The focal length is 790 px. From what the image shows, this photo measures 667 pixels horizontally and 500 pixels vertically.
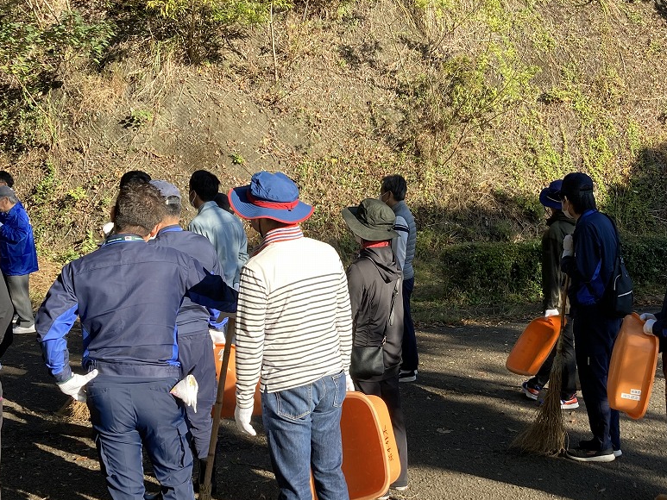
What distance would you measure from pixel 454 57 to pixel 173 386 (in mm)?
12482

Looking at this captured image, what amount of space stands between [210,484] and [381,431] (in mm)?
1057

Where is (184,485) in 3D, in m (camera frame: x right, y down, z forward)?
(-0.73, 1.16, 3.85)

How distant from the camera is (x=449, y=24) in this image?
1565 centimetres

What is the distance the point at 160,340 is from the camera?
12.4 feet

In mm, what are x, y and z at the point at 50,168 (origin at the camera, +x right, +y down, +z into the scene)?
(-4539, -1288, 13331)

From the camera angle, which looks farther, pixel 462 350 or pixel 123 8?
pixel 123 8

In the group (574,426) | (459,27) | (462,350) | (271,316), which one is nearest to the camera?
(271,316)

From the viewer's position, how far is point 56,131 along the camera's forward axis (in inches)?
537

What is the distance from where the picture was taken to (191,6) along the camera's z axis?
13.6 m

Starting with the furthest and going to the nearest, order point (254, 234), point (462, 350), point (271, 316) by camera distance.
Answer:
point (254, 234)
point (462, 350)
point (271, 316)

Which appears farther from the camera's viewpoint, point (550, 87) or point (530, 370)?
point (550, 87)

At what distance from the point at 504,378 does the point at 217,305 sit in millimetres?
4243

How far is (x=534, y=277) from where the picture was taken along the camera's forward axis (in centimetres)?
1134

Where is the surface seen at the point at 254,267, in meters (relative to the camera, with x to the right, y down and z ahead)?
(-0.35, 0.08, 3.57)

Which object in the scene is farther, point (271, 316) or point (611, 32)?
point (611, 32)

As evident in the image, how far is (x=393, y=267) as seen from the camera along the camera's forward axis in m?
4.66

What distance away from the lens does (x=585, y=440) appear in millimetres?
5480

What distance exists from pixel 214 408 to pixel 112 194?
9341 mm

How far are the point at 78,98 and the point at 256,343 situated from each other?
11.3m

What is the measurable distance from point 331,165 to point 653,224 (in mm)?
6271

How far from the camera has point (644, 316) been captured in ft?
15.1

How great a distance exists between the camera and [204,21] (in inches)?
561
